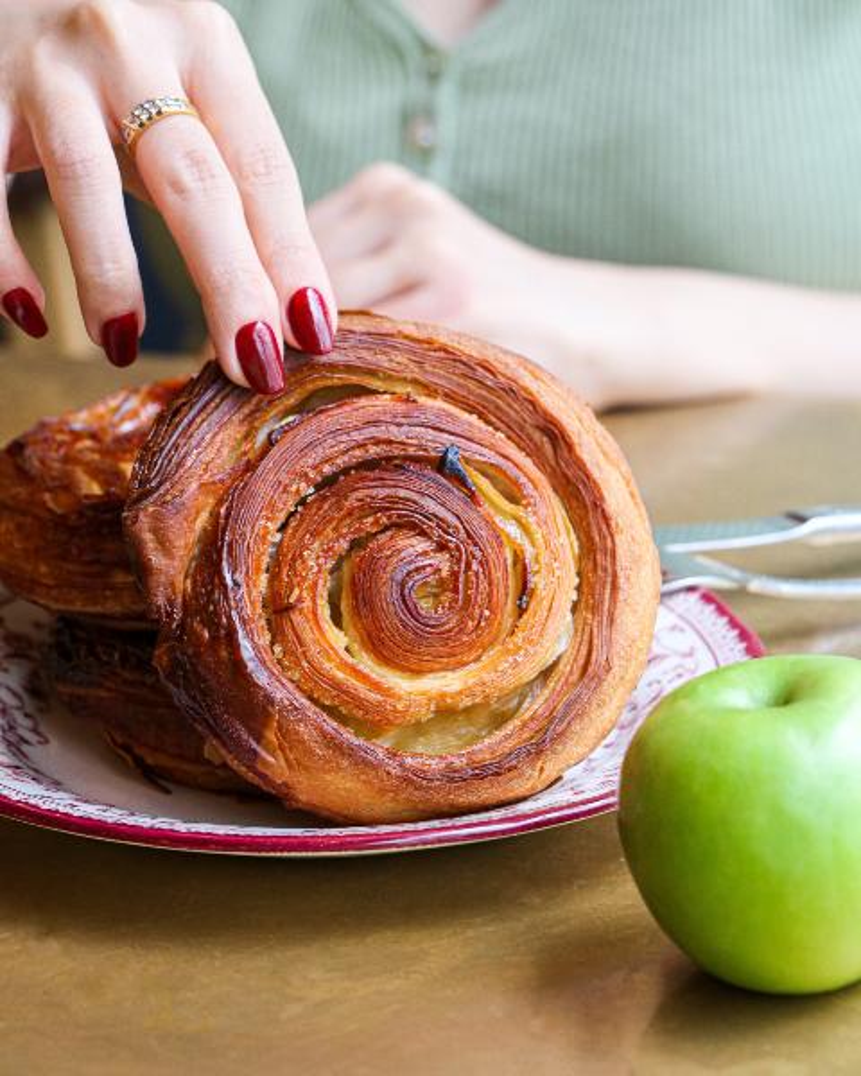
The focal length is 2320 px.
- Distance from camera to the gold ring at (153, 117): does it exceed 40in? Answer yes or no.
= No
- Distance from camera to the golden brown pastry at (395, 572): does it exceed 9in? Answer yes or no.
= Yes
- Distance from camera to the spot at pixel (54, 519): does it exceed 50in? Answer yes or no.
= No
- Distance from camera to the spot at pixel (133, 920): does it exceed 10in? Answer yes or no.
= Yes
- Distance from camera to the spot at pixel (216, 547): does it exceed 14in? Answer yes or no.
= Yes
- Distance from camera to the spot at pixel (504, 881): does it exceed 30in? Answer yes or no.
= No
